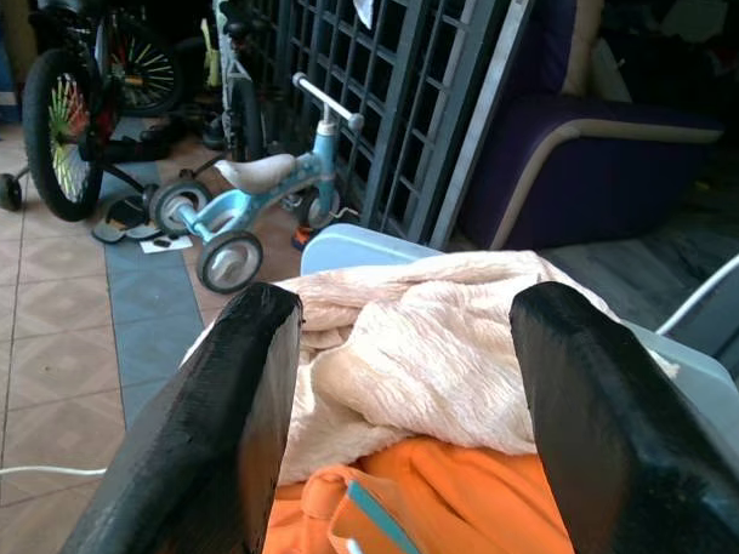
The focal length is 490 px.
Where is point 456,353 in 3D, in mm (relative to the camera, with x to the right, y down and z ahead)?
(43, 37, 242)

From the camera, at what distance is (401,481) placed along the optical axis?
0.221 metres

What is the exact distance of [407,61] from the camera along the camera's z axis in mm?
1158

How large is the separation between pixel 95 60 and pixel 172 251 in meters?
0.593

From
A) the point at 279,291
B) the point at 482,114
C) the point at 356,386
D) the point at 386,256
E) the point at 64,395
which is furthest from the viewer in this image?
the point at 482,114

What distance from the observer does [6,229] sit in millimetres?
1275

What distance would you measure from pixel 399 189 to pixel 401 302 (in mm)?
1147

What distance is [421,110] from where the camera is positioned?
1254mm

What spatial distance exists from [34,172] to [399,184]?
0.888 m

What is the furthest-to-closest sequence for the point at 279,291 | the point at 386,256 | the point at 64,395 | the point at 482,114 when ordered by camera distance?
the point at 482,114 > the point at 64,395 > the point at 386,256 > the point at 279,291

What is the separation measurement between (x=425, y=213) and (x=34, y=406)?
3.064 feet

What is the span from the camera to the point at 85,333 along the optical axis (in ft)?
3.503

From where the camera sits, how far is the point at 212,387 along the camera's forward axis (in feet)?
0.212

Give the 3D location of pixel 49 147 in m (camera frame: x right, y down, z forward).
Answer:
(-0.731, -0.297, 1.115)

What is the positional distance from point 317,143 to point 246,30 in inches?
16.83

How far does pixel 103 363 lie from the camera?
3.350 ft

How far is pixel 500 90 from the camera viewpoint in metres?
1.162

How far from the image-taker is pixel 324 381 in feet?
0.728

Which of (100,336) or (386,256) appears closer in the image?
(386,256)

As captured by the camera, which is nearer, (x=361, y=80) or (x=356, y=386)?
(x=356, y=386)

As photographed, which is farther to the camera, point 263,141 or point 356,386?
point 263,141

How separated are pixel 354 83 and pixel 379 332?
1314 mm

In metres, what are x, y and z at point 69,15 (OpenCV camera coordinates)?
(-0.779, -0.682, 1.268)
